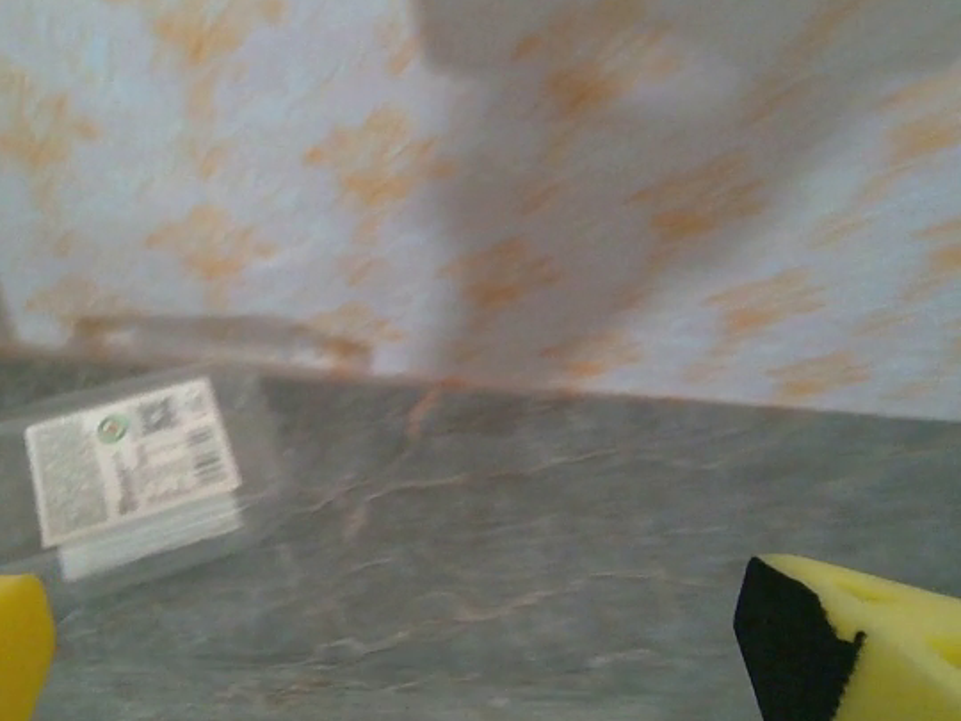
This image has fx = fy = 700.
> Along whichever side is longest, how long is the white QR-code label? A rough figure will do.
I'd put the white QR-code label at 9 centimetres.
> Depth reading at the white QR-code label? A rough figure will do.
The camera is 32 centimetres from the white QR-code label.
